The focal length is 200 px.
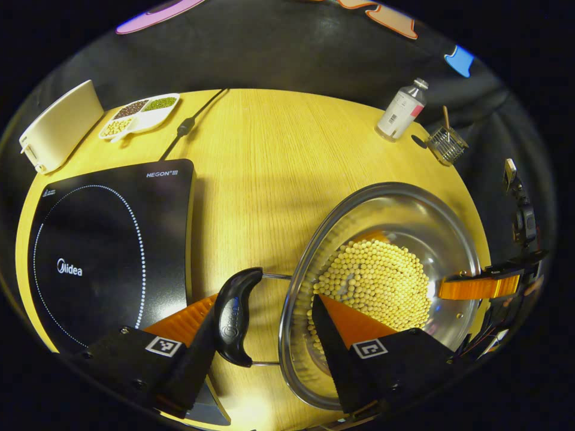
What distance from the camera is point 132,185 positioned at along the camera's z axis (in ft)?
0.450

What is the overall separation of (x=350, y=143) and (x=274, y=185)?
0.185 meters

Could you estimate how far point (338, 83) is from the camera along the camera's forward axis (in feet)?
1.162

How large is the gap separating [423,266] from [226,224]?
251 mm

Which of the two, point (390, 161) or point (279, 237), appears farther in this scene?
point (390, 161)

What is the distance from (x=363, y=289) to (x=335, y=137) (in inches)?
10.78

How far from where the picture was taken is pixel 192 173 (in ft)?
0.518

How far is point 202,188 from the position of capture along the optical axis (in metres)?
0.207

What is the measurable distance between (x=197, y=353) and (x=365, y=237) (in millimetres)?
188

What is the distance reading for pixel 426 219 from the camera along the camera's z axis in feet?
0.584

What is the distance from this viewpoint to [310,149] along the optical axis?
0.275m

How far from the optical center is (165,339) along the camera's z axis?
0.184ft

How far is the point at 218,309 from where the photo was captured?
0.096 metres

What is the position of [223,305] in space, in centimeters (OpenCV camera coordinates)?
(-3.6, 6.0, 9.6)

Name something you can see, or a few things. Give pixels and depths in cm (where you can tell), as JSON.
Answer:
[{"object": "black induction cooktop", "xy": [109, 240], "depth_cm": 11.0}, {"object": "wire basket", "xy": [447, 145]}, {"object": "bottle", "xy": [400, 111], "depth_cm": 27.7}, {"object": "wooden table", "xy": [259, 179], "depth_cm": 22.8}, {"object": "steel pot", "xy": [403, 209], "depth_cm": 17.6}, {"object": "cream toaster", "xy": [58, 126]}]

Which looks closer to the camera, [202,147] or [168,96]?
[202,147]

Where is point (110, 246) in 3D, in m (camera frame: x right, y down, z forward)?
(-0.149, 0.029, 0.108)

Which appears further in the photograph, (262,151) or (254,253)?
(262,151)
